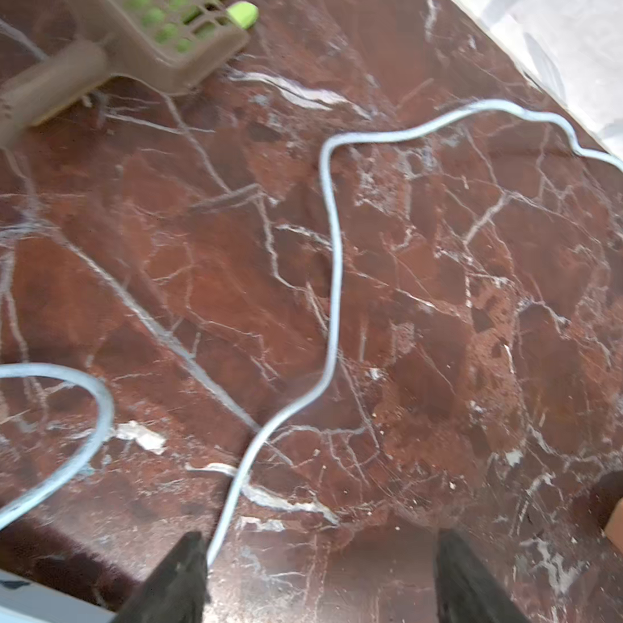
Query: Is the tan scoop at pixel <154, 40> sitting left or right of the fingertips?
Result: left
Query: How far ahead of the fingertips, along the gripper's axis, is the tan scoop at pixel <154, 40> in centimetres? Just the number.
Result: 22.5
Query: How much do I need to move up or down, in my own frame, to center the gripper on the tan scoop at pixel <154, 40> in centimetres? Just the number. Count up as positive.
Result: 13.4
